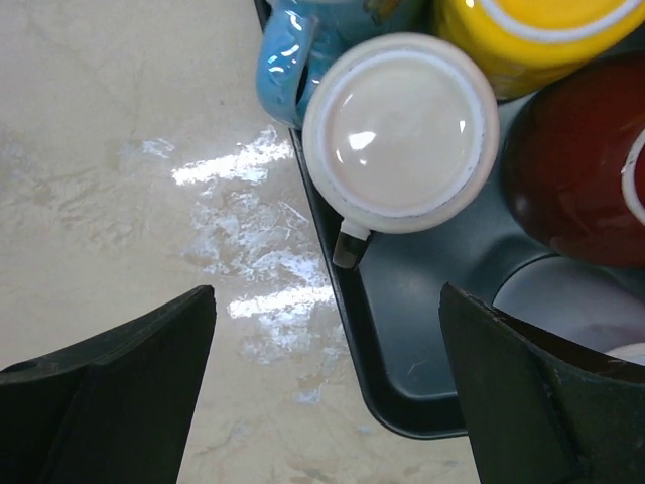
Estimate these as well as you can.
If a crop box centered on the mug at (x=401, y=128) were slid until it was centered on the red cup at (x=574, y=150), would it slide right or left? Right
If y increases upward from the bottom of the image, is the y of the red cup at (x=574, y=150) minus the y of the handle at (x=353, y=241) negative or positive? Positive
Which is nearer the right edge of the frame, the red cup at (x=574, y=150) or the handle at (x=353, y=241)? The red cup
